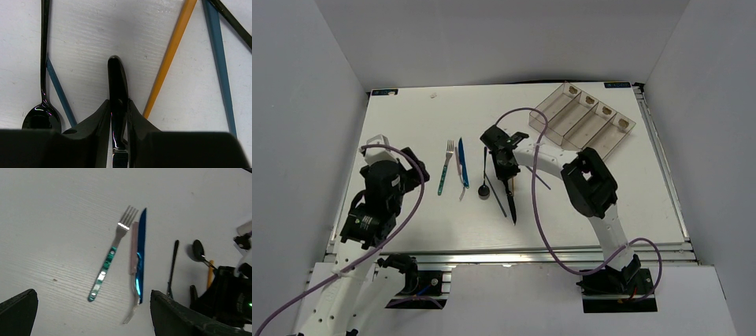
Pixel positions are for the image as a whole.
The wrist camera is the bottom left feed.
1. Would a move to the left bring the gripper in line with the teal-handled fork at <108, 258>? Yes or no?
No.
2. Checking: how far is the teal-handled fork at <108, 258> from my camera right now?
395 mm.
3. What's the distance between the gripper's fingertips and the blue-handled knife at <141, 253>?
297 mm.
